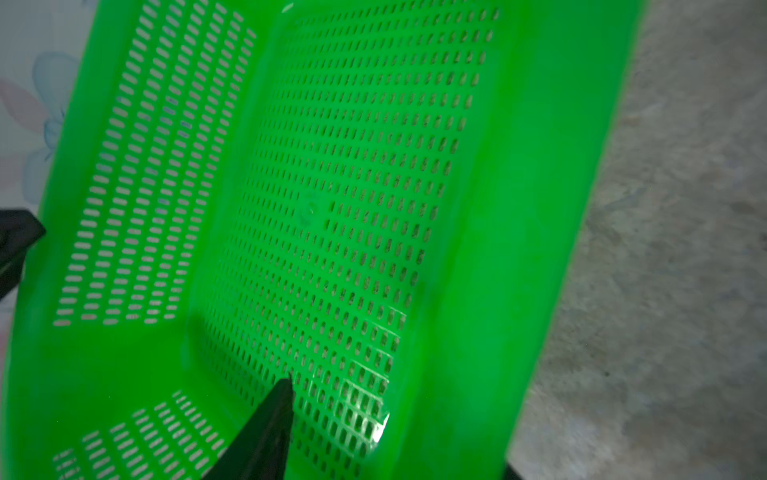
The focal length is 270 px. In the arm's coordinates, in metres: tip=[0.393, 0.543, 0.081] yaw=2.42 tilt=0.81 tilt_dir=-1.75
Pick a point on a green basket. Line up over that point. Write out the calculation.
Green basket: at (323, 171)
Spot straight below the gripper: (416, 363)
Error right in the picture ≈ -0.061 m
Error up in the picture ≈ 0.112 m
Picture right, in the arm's axes = (cos(yaw), sin(yaw)) = (cos(2.42), sin(2.42)) = (-0.751, 0.661)
Picture up, in the arm's axes = (-sin(yaw), cos(yaw)) = (-0.661, -0.751)
Move = error right × picture right + error up × picture up = -0.061 × (-0.751, 0.661) + 0.112 × (-0.661, -0.751) = (-0.028, -0.124) m
New position = tip + move = (0.393, 0.543) + (-0.028, -0.124) = (0.365, 0.419) m
Distance to move = √((-0.028)² + (-0.124)²) = 0.127 m
Lined up to begin with (within 0.02 m)? 0.127 ≥ 0.02, so no
